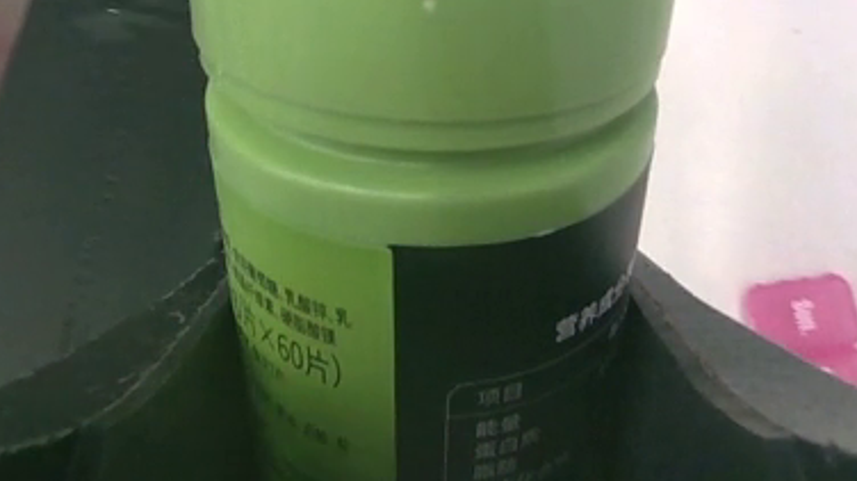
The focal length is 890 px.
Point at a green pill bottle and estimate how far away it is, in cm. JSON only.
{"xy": [429, 3], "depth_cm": 7.2}
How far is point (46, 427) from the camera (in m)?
0.07
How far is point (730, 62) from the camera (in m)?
0.40
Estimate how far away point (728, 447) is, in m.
0.08
